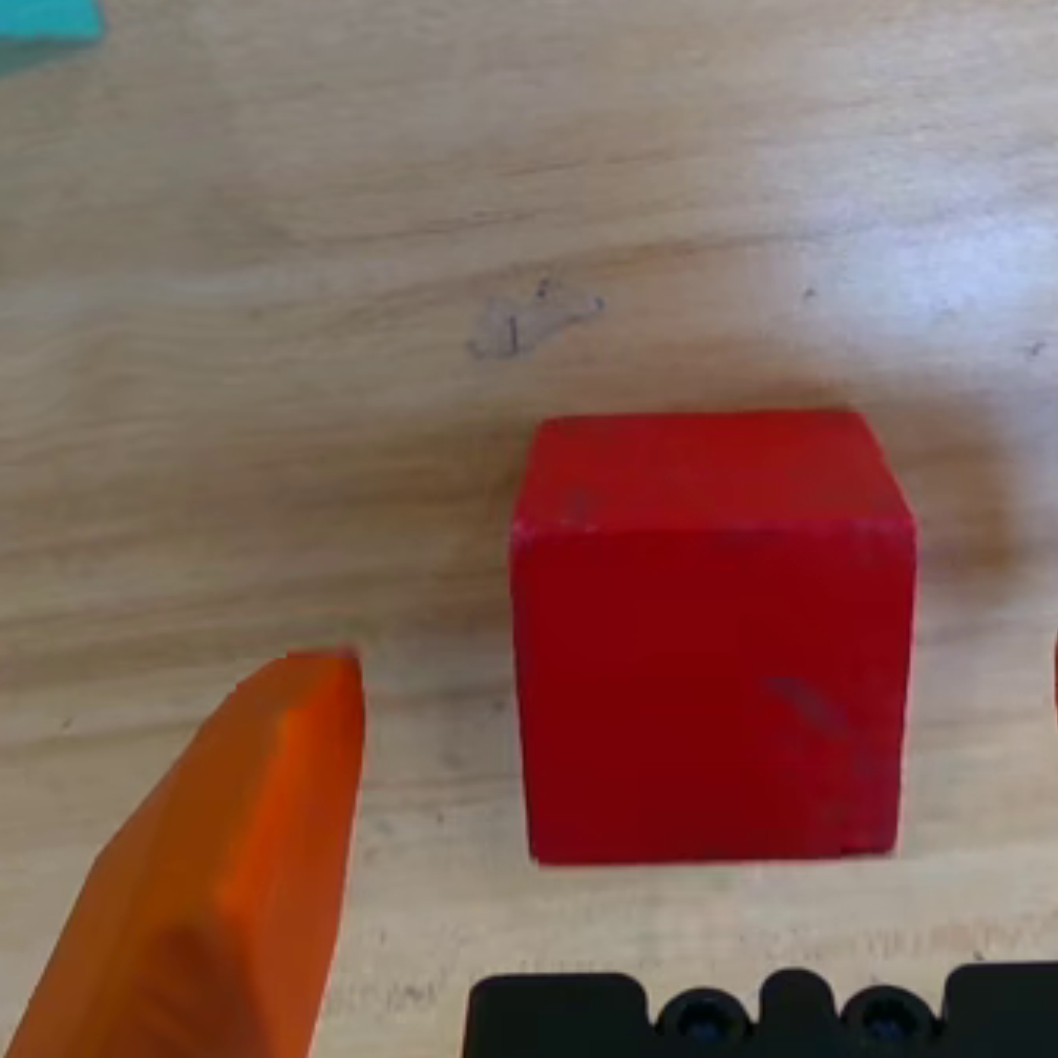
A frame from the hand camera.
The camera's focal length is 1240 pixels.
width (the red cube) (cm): 4
